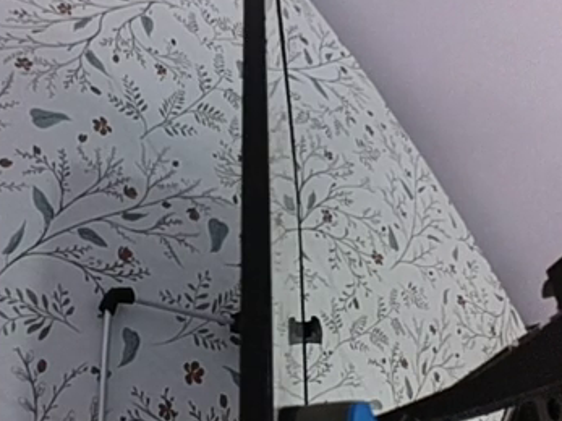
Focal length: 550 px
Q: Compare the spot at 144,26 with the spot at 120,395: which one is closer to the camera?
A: spot at 120,395
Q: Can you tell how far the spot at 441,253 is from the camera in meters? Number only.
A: 0.681
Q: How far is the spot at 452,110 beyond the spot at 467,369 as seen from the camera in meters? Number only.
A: 0.201
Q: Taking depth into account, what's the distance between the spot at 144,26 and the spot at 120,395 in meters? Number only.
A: 0.353
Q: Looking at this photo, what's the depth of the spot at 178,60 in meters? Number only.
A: 0.516
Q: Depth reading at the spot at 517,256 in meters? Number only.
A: 0.791
